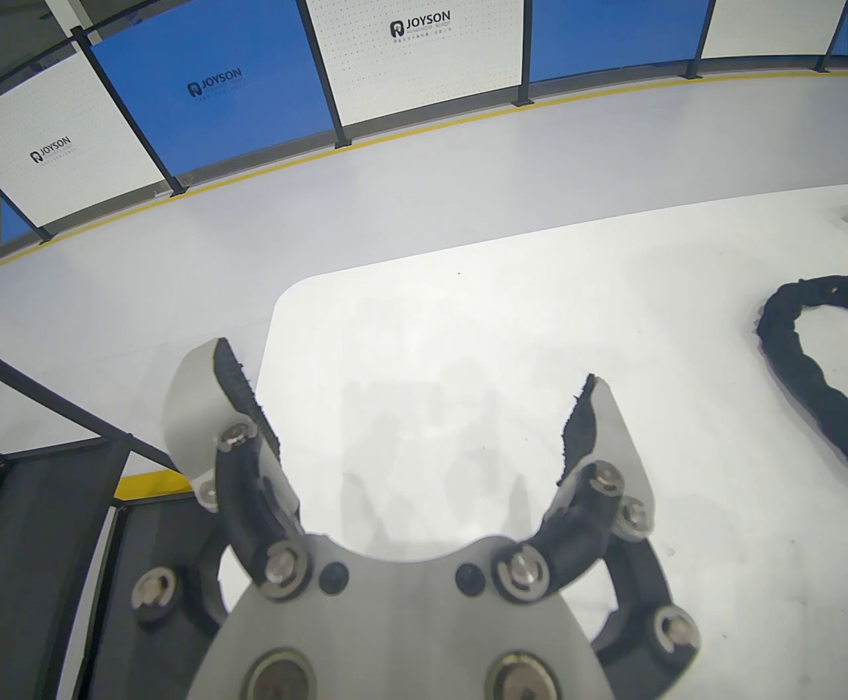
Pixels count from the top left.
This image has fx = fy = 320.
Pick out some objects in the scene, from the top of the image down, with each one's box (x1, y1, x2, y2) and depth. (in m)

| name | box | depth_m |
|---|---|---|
| blue partition panel | [93, 0, 333, 174] | 2.171 |
| blue partition panel | [530, 0, 708, 82] | 2.100 |
| white partition panel | [308, 0, 523, 124] | 2.136 |

